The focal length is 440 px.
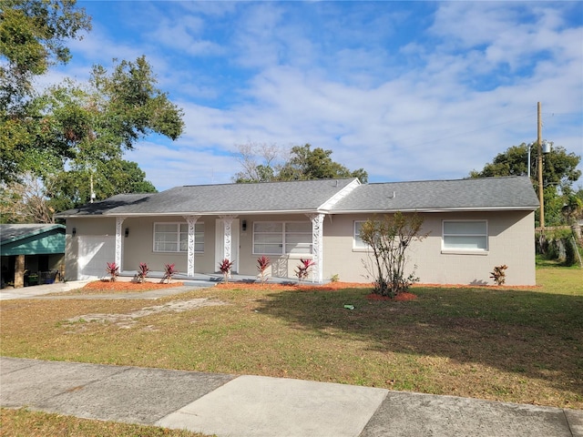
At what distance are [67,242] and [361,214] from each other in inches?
575

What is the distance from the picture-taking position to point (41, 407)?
4.76 m

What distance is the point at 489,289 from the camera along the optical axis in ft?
44.2

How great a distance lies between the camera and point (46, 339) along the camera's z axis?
827cm

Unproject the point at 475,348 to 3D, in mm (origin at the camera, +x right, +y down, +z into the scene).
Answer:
(2843, 2001, 6719)

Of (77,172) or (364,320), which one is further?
(77,172)

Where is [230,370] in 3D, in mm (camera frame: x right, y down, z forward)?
(-817, 2058, 5879)

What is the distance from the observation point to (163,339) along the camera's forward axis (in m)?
7.84

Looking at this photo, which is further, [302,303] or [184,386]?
[302,303]

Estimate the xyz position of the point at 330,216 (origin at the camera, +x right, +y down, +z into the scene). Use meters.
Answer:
(1.53, -0.09, 17.20)

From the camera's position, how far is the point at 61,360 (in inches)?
263

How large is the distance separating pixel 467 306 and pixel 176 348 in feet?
22.7

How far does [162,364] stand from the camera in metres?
6.31

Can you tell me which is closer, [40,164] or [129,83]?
[40,164]

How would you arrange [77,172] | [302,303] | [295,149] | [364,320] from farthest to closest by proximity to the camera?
1. [295,149]
2. [77,172]
3. [302,303]
4. [364,320]

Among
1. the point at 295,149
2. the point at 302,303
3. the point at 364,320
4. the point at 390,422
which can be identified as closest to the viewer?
the point at 390,422

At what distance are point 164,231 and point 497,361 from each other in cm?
1687

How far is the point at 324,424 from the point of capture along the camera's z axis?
4.09 m

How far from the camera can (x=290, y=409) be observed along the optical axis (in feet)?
14.7

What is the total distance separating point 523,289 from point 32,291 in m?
17.7

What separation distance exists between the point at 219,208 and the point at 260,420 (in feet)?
46.2

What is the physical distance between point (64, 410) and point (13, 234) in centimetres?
1829

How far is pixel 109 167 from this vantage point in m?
19.1
